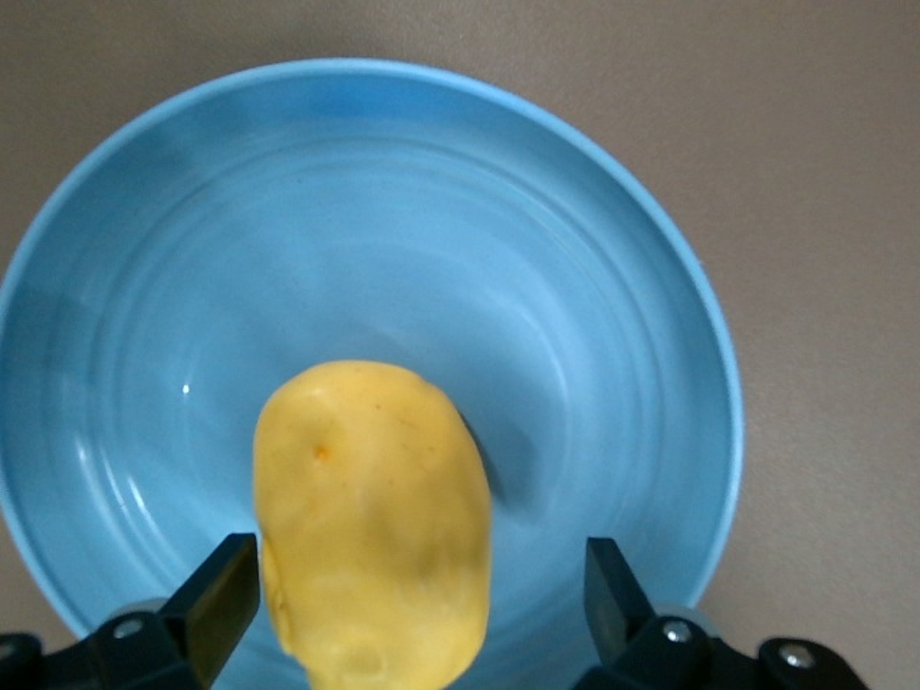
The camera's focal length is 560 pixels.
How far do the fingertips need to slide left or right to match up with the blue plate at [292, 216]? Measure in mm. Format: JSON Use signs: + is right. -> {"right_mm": -34}
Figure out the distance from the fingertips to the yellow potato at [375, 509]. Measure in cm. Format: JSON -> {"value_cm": 4.7}
